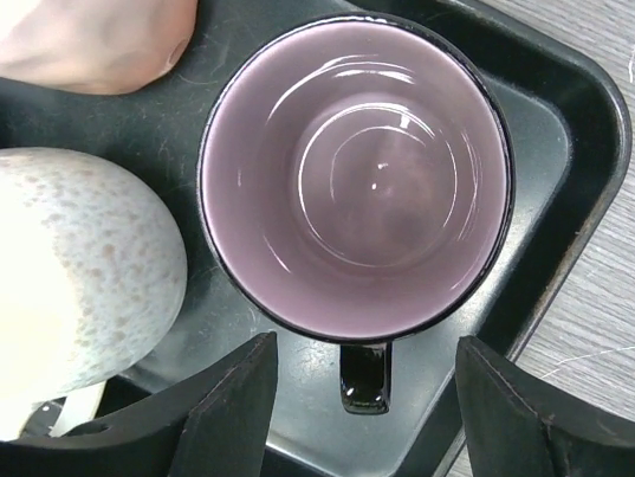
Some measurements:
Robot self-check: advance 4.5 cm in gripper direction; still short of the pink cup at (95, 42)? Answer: Yes
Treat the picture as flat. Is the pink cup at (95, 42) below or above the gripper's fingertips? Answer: Above
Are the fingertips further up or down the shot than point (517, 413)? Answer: Up
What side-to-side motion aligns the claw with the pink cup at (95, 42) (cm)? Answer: Left 8.8 cm
